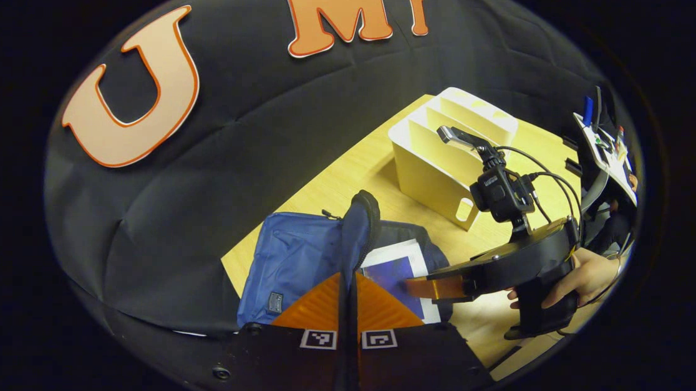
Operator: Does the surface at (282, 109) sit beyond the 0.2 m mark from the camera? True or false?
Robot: True
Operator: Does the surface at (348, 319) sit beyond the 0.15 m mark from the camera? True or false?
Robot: False
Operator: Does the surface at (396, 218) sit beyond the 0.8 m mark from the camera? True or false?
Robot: False
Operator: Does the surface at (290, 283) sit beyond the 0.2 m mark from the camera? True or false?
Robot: True
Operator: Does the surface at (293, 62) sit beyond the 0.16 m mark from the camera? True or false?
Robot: True
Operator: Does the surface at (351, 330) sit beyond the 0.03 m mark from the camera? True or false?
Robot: True
